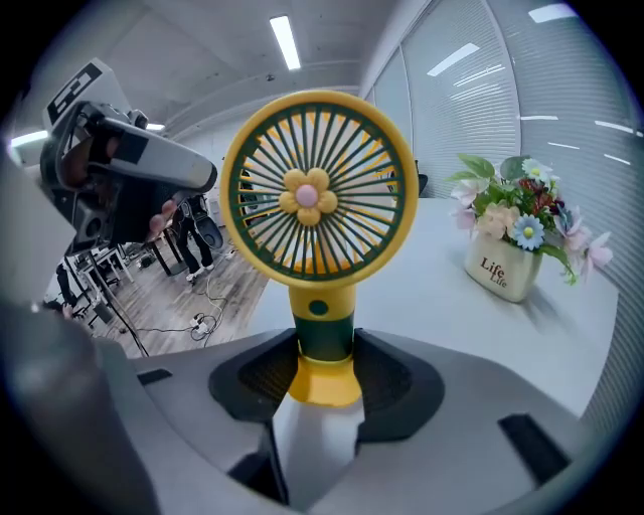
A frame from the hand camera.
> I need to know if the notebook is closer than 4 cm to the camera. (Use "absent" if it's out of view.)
absent
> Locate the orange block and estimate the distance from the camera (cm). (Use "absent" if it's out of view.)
absent
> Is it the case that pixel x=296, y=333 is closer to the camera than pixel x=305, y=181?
Nope.
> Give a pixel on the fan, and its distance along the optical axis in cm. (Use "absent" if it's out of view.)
x=320, y=191, 7 cm
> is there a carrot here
Nope.
